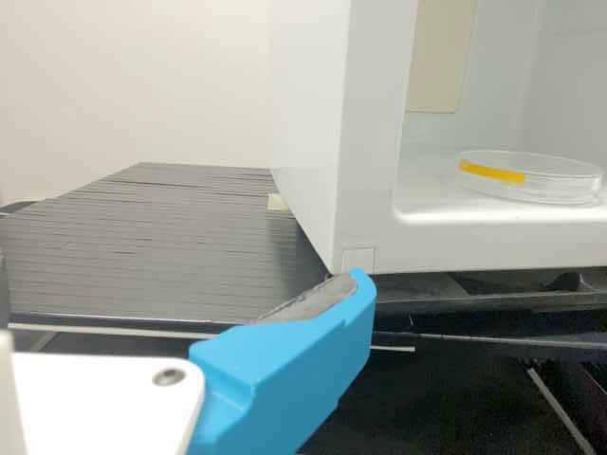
**what is distance of the point at (441, 272) to the camera
Answer in a sentence.**
It's 27.0cm away.

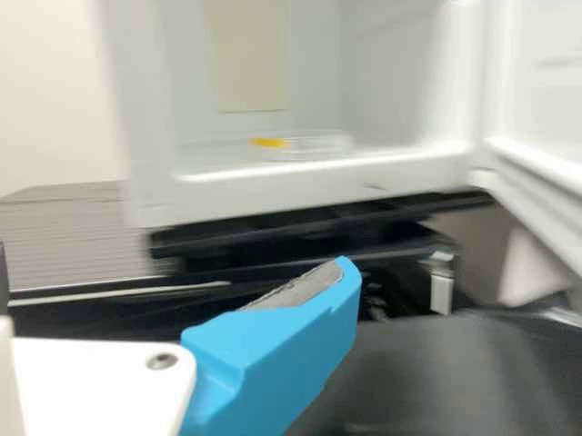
**what is distance of the point at (122, 323) to the camera
Answer in a sentence.**
It's 32.1cm away.

